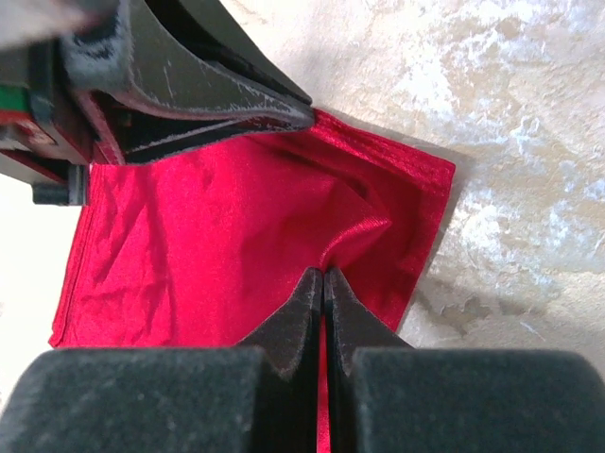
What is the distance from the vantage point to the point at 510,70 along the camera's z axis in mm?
135

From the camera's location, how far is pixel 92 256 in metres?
0.300

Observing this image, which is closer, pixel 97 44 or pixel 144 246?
pixel 97 44

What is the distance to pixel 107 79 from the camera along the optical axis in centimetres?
8.3

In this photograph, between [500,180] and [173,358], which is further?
[500,180]

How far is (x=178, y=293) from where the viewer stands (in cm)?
24.1

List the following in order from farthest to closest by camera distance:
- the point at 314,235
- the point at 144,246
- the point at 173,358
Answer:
the point at 144,246 → the point at 314,235 → the point at 173,358

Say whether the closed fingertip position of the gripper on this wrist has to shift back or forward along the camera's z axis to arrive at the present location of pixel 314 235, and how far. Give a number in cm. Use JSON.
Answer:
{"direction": "forward", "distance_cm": 3.2}

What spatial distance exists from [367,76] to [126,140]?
9.6 cm

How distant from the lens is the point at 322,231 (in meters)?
0.178

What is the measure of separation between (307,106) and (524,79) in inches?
3.28

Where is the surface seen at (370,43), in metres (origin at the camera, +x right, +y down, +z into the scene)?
(0.028, -0.075, 0.168)

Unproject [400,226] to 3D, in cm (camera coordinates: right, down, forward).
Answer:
(3.8, 0.0, 15.8)

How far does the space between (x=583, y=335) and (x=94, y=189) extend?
29.9 centimetres

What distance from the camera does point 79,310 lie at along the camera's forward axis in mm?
310

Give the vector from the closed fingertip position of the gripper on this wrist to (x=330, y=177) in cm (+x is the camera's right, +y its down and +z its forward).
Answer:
(0.5, -3.8, 2.7)

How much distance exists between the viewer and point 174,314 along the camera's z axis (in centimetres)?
24.4

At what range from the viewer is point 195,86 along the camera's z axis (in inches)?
4.46

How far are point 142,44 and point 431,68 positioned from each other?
106 mm

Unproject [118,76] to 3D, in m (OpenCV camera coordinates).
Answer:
(-0.036, -0.030, 0.083)

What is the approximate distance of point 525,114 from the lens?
0.133m

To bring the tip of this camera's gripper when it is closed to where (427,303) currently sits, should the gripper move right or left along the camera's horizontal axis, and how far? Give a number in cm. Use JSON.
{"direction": "right", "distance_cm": 4.0}

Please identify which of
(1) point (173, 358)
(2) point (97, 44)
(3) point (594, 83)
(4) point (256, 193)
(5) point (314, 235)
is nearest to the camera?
(1) point (173, 358)

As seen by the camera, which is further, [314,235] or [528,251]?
[314,235]

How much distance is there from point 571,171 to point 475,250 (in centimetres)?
4.0

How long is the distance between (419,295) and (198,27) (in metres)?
0.117

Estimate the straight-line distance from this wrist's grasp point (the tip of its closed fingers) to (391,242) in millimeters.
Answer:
32
